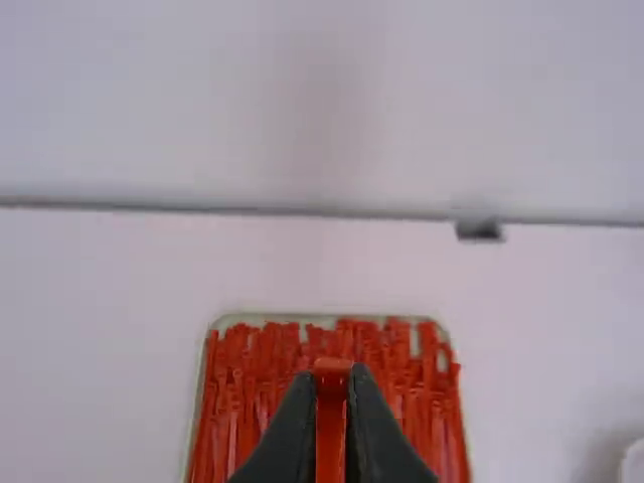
Question: How far apart, point to point, are the point at (x=209, y=55) and the point at (x=271, y=317)? (in cm)
Answer: 26.1 centimeters

Question: How far apart, point to point, are the point at (x=118, y=189) and the point at (x=530, y=94)? (in cm)
Answer: 47.2 centimeters

Question: How far apart, point to point, are the point at (x=629, y=434) and the point at (x=136, y=276)? (in cm)
Answer: 55.3 centimeters

Question: Need the closer of the point at (x=530, y=94) and the point at (x=136, y=276) to the camera.
Answer: the point at (x=530, y=94)

Question: What distance separates the point at (x=209, y=55) from the camera? (in cm)
Answer: 33.8 centimeters

Question: Camera distance of the point at (x=118, y=189)? (in cm)
Answer: 48.0 centimeters

